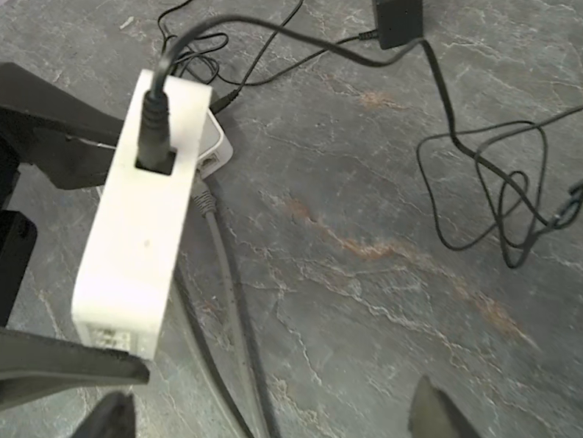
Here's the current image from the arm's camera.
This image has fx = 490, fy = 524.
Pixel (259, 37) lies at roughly 42.6 cm from the camera.
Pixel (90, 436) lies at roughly 8.2 cm from the camera.
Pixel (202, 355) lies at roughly 32.8 cm from the camera.
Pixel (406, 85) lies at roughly 37.2 cm from the camera.
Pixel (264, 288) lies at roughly 33.8 cm from the camera.
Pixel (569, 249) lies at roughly 30.4 cm from the camera.
